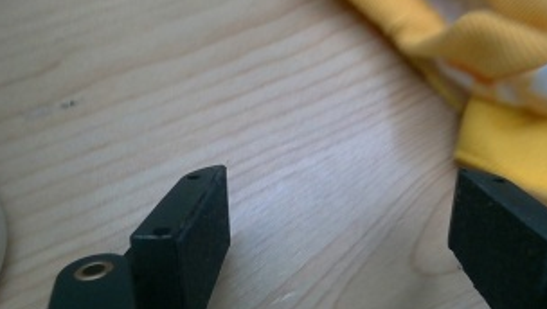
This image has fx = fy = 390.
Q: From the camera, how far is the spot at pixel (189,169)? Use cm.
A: 12.5 cm
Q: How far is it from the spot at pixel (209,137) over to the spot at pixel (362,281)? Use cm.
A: 6.6 cm
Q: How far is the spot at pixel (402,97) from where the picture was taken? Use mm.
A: 143 mm
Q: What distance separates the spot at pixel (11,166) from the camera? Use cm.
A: 12.4 cm
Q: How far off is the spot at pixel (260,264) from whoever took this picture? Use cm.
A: 10.9 cm
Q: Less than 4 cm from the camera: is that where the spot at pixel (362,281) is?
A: no
